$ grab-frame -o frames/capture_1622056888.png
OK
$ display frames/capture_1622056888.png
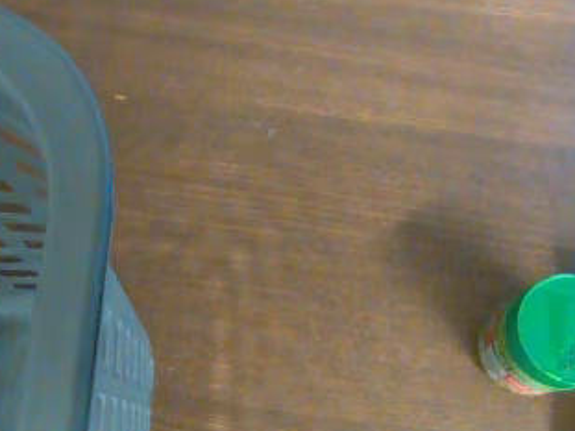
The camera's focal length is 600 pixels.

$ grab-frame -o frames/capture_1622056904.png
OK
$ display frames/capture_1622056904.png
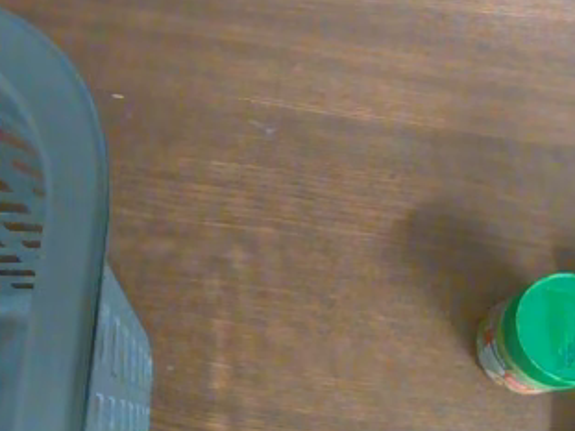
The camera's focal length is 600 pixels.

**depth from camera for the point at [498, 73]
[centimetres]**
Approximately 50.8cm

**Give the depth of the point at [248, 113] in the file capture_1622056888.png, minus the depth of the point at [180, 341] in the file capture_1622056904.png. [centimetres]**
6.7cm

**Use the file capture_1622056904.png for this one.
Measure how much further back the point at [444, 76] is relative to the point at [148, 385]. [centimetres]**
Approximately 11.0cm

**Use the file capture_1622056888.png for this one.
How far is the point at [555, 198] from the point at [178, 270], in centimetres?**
Approximately 29.7cm

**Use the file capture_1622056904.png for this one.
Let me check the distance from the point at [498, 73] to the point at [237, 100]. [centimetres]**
Approximately 21.9cm

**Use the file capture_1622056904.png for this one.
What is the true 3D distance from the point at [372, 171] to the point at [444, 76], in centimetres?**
Approximately 10.7cm

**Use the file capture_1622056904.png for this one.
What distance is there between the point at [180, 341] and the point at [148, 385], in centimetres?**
Approximately 4.3cm

